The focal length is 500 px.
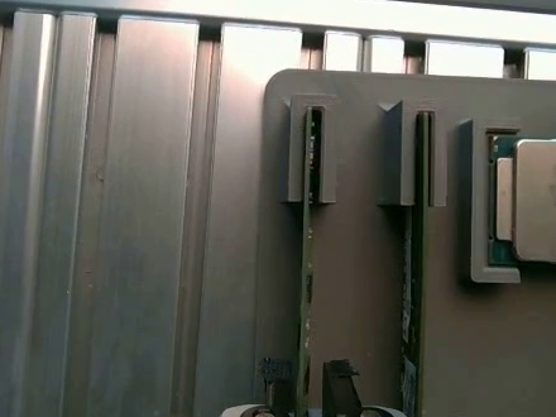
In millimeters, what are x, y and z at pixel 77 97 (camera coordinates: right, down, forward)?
(-77, -42, 188)

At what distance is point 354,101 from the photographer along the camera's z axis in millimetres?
184

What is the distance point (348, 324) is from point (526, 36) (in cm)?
13.3

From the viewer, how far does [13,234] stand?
18.8 cm

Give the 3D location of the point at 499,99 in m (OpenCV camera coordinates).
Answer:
(0.084, -0.041, 0.185)

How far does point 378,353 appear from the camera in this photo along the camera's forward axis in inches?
7.20

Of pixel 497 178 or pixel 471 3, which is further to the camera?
pixel 471 3

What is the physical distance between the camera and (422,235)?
0.158 meters

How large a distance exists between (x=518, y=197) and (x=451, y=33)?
7.0 centimetres

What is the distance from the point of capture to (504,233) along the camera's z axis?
0.171 metres

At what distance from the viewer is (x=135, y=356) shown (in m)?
0.188

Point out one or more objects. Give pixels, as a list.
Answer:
- ram [310, 240]

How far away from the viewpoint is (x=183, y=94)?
0.620ft

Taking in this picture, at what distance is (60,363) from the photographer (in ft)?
0.616

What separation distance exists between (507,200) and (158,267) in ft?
0.420

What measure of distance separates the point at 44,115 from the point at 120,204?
0.045 metres
